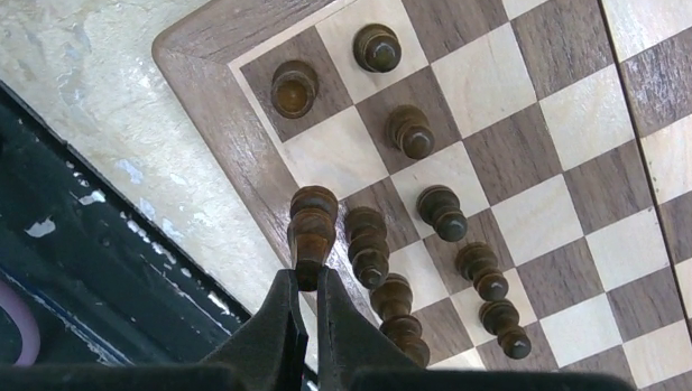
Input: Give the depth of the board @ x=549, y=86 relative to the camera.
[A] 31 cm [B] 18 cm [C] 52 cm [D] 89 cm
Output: [B] 18 cm
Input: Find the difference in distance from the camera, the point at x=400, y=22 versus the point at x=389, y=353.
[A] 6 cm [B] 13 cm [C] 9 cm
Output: [C] 9 cm
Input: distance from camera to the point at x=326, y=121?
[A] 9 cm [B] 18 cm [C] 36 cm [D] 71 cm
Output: [B] 18 cm
